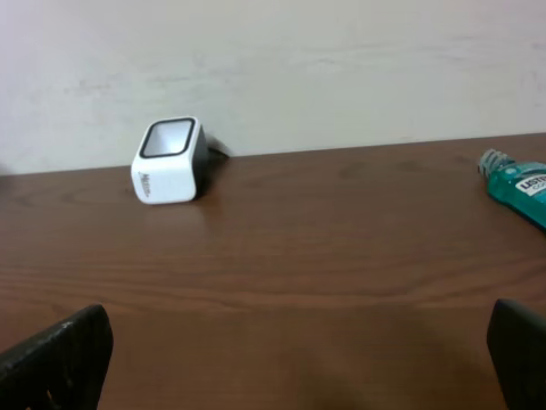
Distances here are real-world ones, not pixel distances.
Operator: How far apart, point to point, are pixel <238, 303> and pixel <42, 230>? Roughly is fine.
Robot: 341mm
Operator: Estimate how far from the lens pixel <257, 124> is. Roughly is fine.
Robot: 584mm
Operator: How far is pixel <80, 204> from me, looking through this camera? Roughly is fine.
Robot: 574mm
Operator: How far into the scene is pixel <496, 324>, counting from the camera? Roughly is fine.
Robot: 90mm
